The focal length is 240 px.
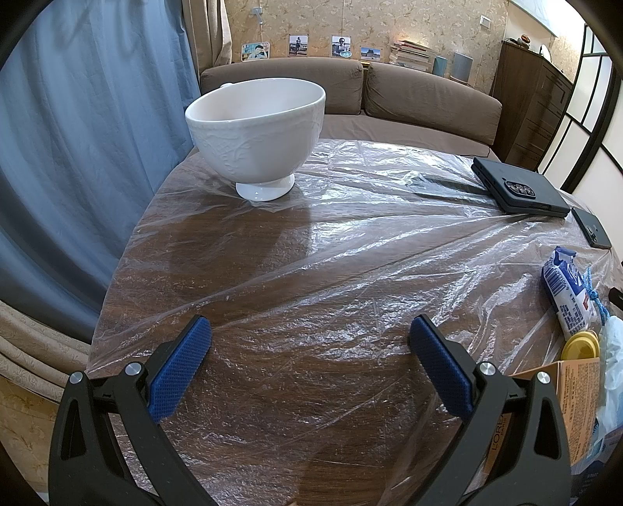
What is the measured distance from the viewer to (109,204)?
1.942ft

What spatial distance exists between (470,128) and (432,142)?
0.396 meters

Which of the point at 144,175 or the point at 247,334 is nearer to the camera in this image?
the point at 247,334

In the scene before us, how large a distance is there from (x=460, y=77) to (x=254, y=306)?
1845 millimetres

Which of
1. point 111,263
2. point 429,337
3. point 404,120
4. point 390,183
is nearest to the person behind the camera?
point 429,337

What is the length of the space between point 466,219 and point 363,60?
1439 mm

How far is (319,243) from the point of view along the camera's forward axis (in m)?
0.134

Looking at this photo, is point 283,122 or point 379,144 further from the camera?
point 379,144

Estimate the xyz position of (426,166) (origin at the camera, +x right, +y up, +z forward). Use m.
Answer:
(0.103, 0.077, 0.182)

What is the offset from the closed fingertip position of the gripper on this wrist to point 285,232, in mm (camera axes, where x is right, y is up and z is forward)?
(-13, 48, 7)

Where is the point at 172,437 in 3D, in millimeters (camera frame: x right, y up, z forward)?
(-62, -83, 71)

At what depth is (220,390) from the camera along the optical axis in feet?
0.287

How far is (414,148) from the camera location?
200 mm

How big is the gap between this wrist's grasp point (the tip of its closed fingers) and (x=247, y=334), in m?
0.039

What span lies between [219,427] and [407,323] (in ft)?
0.325

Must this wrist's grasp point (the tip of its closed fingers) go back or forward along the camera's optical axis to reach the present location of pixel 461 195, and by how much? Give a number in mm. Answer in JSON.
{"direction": "forward", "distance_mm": 31}

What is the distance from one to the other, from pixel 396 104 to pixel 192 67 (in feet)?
3.754

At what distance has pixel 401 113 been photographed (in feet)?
3.647

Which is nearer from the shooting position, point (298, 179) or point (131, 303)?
point (131, 303)

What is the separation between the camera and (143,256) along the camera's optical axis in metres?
0.127

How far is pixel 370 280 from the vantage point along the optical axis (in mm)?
120

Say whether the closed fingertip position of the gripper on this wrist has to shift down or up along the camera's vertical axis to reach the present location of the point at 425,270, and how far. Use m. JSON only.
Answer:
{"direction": "up", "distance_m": 0.026}

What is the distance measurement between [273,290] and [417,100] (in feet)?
4.657

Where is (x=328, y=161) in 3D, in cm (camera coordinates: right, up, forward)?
(1.5, 7.4, 18.1)

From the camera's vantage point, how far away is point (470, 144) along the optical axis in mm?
1102

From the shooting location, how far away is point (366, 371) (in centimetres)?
9.4

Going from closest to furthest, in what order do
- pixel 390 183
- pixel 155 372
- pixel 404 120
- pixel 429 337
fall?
pixel 155 372, pixel 429 337, pixel 390 183, pixel 404 120
